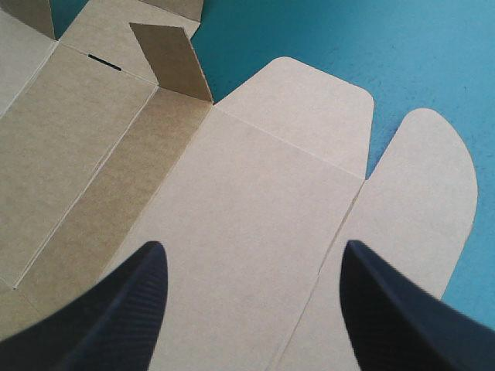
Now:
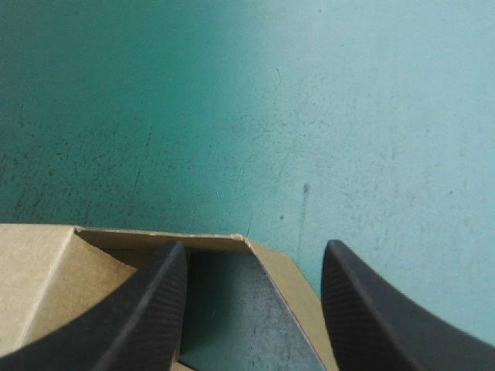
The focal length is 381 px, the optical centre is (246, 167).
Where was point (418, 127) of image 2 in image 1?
out of view
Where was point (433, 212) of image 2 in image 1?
out of view
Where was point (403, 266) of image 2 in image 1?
out of view
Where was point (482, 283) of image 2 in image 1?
out of view
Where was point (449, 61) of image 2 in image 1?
out of view
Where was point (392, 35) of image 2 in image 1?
out of view
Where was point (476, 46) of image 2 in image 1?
out of view
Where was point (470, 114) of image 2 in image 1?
out of view
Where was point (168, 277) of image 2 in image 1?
on the gripper
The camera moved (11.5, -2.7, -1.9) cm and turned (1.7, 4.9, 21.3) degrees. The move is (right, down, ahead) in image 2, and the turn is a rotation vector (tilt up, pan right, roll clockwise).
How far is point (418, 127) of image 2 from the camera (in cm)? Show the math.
Match in image 1: out of view, so can't triangulate
Estimated depth ≈ 38.2 cm
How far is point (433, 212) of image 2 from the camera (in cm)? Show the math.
Match in image 1: out of view, so can't triangulate
Estimated depth ≈ 35.4 cm
